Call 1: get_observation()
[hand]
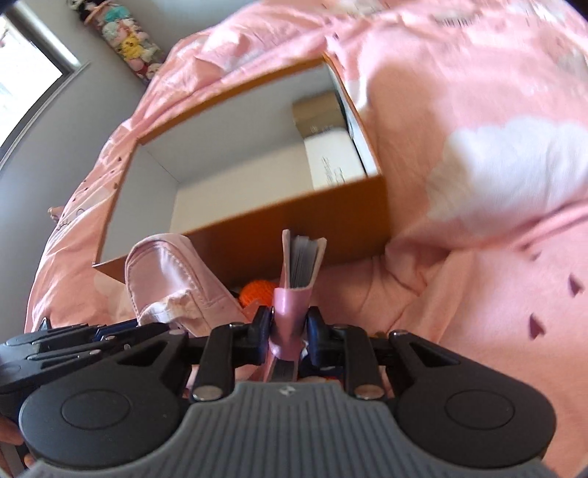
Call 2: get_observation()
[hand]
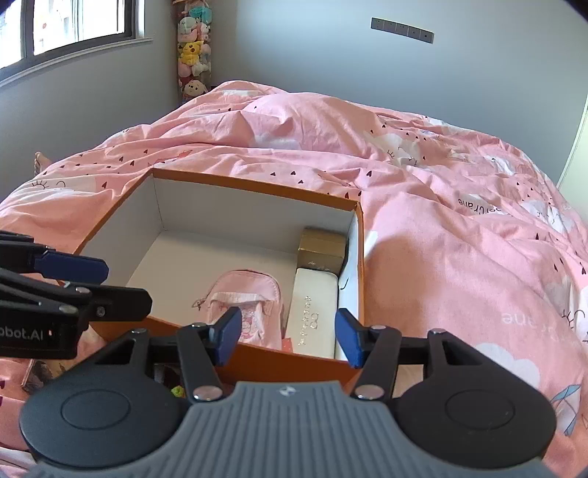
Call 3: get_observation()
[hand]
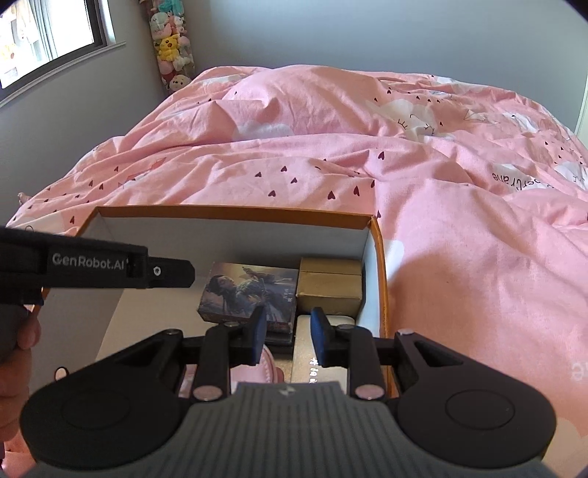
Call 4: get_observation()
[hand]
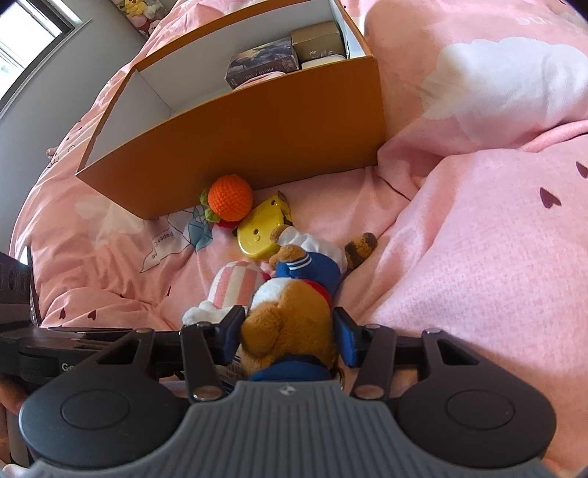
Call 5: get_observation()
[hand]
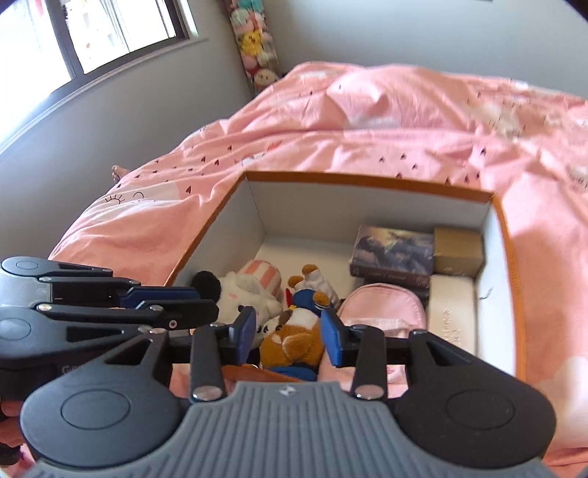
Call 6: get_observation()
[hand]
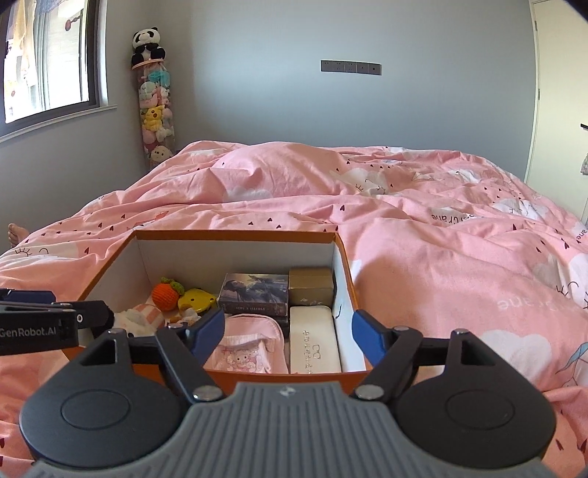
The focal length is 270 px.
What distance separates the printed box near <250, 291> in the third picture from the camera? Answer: 24.8 cm
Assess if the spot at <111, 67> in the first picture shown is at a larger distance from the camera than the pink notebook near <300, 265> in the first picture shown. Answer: yes
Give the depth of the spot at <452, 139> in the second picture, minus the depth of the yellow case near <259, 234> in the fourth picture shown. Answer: 66.4 cm
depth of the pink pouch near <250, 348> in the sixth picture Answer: 26.6 cm
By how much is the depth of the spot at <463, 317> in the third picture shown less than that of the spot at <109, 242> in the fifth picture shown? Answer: 15.1 cm
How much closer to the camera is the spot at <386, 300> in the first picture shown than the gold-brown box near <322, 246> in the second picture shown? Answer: 12.2 cm
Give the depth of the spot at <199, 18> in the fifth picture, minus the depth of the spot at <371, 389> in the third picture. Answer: 127.3 cm
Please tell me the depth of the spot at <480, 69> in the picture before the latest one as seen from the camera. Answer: 118.5 cm
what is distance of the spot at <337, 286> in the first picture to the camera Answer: 26.2 cm
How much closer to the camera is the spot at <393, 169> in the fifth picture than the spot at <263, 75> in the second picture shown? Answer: 141.4 cm
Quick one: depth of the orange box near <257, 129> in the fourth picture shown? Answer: 19.7 cm
